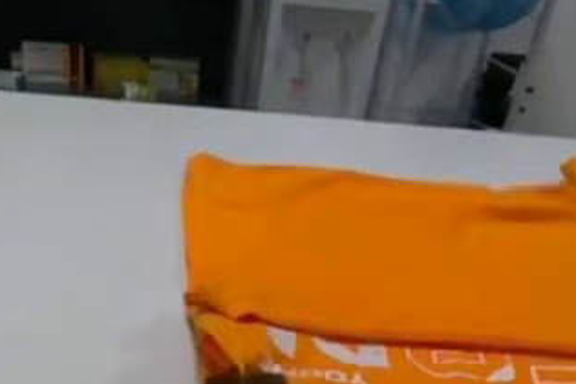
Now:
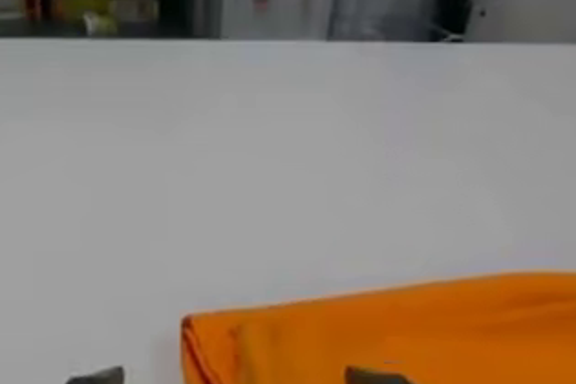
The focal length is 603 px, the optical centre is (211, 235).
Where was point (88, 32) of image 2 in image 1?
[126, 96]
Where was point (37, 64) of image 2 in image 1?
[61, 122]
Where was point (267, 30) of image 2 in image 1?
[304, 110]
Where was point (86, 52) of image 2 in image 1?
[113, 113]
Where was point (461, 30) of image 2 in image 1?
[500, 124]
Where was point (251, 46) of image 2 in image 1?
[283, 121]
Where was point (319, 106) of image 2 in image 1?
hidden
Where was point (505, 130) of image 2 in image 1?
hidden
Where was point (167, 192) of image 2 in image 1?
[176, 265]
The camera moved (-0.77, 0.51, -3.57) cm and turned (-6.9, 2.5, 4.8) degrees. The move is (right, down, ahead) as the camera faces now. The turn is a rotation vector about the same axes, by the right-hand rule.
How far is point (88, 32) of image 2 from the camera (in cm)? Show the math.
In image 1: (126, 96)
Lens distortion: small
With the camera's turn undone = (126, 96) rotated by (6.9, -2.5, -4.8) degrees = (80, 25)
Shift in x = 80 - 88 = -8 px, too small to triangulate
Estimated depth ≈ 162.4 cm
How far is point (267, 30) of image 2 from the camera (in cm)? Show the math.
In image 1: (304, 110)
Lens distortion: small
With the camera's turn undone = (304, 110) rotated by (6.9, -2.5, -4.8) degrees = (266, 26)
Shift in y = 26 - 30 = -4 px, too small to triangulate
Estimated depth ≈ 160.2 cm
